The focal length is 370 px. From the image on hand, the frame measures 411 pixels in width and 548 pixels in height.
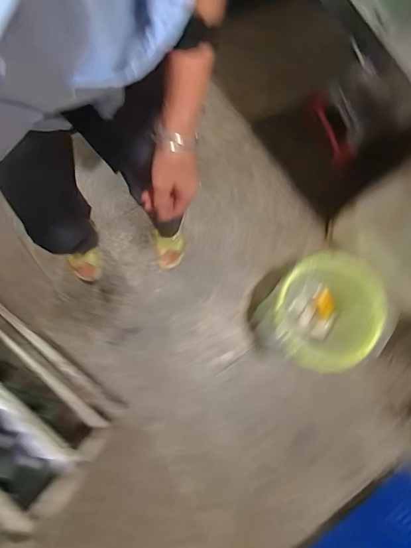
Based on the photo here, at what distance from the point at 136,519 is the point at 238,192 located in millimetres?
1066

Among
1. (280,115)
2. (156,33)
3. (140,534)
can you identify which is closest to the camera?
(156,33)

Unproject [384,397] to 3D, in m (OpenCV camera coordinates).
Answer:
(0.552, 0.381, 1.137)

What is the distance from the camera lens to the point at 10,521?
45.8 cm

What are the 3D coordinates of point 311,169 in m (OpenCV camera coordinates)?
(0.377, -0.372, 1.315)

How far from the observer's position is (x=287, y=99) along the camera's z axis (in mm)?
1299

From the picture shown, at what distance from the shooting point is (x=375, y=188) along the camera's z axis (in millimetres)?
920

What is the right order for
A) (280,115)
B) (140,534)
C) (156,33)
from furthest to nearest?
(280,115), (140,534), (156,33)

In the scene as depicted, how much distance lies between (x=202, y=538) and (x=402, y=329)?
832mm

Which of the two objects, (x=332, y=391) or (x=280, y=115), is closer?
(x=332, y=391)

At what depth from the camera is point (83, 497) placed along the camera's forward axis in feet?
3.659

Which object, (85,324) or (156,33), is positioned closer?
(156,33)

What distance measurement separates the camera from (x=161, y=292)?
1188 mm

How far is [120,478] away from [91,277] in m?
0.636

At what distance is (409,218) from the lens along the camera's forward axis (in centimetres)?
85.7

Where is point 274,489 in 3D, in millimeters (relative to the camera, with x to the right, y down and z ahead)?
(205, 646, 1104)

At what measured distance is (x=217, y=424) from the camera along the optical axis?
114.5 centimetres

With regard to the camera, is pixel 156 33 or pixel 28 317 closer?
pixel 156 33

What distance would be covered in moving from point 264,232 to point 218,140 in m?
0.343

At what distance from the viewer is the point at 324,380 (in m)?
1.131

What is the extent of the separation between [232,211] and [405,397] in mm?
805

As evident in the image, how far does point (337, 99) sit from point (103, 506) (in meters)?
1.461

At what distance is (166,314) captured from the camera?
1.177 meters
